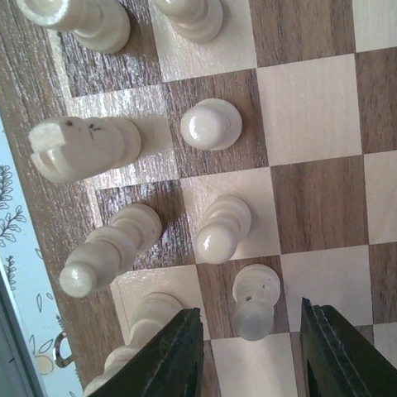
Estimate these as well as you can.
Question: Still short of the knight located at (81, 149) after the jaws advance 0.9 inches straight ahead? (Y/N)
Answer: N

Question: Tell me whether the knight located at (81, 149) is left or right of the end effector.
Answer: Looks like left.

